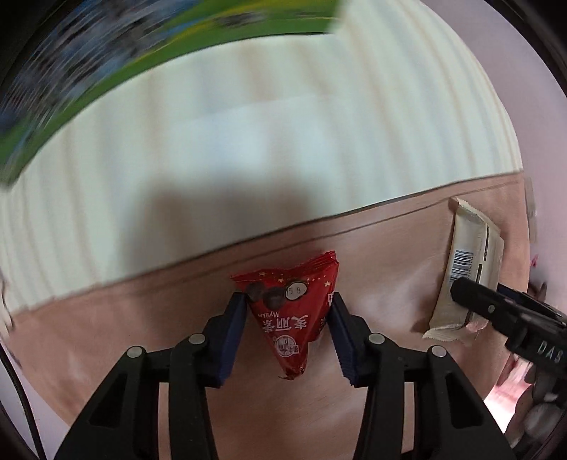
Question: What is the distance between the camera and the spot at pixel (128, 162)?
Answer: About 12.3 centimeters

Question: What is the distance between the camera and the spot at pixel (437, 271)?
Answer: About 15.5 centimeters

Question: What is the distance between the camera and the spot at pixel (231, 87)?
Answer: About 12.5 centimeters

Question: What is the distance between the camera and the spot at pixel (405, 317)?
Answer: About 15.7 centimeters

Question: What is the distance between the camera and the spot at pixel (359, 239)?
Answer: About 15.2 centimeters

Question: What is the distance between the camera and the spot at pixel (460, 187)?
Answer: About 14.8 centimeters

